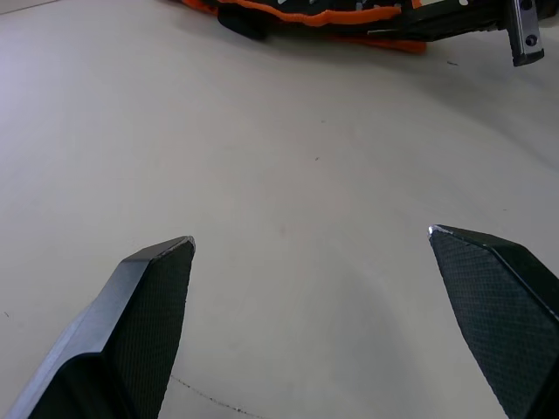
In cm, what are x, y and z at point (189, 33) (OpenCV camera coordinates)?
(-7.1, -13.6, 26.7)

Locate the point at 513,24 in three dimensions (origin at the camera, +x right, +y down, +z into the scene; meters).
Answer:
(0.138, -0.109, 0.202)

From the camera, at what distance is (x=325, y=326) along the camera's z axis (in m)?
0.136

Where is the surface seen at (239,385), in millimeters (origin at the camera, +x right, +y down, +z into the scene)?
(-14, 62, 119)

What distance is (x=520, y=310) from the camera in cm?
6.4

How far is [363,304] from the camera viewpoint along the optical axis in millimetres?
142

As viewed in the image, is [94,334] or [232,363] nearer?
[94,334]

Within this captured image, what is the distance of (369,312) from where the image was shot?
0.459ft

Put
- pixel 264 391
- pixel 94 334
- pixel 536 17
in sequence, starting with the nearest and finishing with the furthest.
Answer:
pixel 94 334 → pixel 264 391 → pixel 536 17

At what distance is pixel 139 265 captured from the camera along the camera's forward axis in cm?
7.3

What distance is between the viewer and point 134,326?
63 millimetres

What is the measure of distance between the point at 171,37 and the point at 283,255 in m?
0.204

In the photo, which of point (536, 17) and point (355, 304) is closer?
point (355, 304)

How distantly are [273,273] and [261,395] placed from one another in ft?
0.154

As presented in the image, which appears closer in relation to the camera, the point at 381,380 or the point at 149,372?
the point at 149,372

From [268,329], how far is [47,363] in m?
0.086

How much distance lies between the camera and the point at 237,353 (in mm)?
125

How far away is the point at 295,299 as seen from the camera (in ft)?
0.461

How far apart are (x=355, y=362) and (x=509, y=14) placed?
0.219 meters

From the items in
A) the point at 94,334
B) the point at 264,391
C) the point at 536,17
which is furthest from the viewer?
the point at 536,17

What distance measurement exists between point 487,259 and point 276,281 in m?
0.087

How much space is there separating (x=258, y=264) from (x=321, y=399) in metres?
0.056

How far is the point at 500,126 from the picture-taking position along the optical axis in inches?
9.28
